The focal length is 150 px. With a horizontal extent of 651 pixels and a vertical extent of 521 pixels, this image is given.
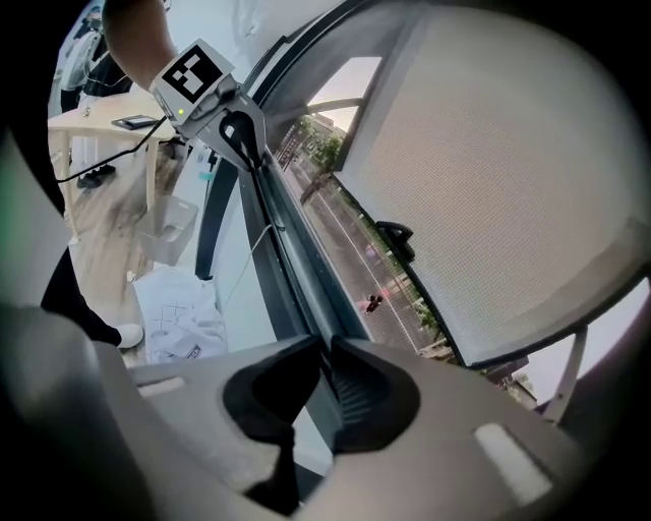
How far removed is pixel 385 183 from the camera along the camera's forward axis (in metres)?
0.43

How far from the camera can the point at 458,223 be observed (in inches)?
11.26

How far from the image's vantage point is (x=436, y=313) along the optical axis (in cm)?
33.7

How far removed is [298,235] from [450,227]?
1.199 feet

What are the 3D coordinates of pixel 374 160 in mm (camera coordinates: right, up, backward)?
(162, 326, -439)

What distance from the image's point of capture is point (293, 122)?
0.38 metres

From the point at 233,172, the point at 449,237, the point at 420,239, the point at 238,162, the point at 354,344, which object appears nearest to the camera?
the point at 354,344

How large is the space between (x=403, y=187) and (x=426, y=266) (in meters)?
0.23

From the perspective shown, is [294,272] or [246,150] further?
[246,150]

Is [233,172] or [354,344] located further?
[233,172]

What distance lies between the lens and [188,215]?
2.554 feet

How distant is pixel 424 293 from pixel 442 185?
0.913ft

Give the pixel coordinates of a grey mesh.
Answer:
[488, 174]

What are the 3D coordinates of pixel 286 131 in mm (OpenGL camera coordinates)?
(-127, 417, -407)

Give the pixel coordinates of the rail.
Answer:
(290, 266)

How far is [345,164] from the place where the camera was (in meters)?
0.55

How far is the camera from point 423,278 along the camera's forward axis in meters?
0.37

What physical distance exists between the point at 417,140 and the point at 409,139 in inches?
1.01

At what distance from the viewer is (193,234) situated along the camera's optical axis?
87.5 centimetres
